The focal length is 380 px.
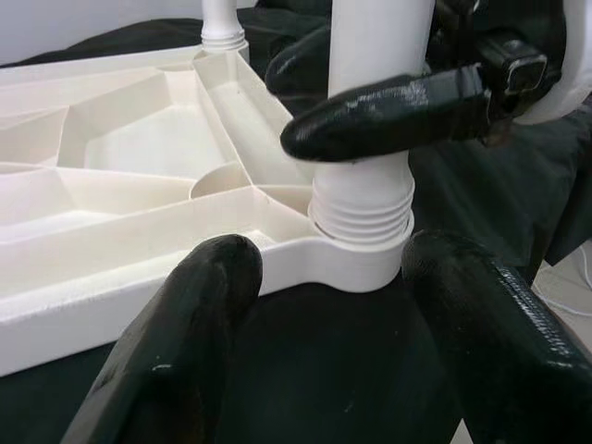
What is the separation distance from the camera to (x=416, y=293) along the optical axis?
8.7cm

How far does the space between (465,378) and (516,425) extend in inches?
0.42

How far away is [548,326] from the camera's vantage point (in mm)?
55

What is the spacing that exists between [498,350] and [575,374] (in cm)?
1.0

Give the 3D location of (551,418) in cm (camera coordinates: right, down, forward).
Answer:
(3.3, 2.6, 5.0)

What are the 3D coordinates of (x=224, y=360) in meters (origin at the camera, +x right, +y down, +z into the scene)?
(-0.013, 0.024, 0.066)

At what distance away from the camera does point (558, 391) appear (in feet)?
0.160

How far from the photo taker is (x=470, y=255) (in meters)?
0.072

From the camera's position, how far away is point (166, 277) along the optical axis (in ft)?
0.257

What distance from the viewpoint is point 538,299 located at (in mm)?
60

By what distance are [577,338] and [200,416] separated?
5.6cm

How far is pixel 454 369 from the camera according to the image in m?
0.068

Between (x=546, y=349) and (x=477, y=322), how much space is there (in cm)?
1.1

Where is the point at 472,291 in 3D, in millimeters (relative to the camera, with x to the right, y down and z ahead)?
(30, 12, 65)

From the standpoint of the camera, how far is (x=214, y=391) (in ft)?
0.200

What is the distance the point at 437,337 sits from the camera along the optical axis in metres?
0.076

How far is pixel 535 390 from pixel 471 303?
0.016m
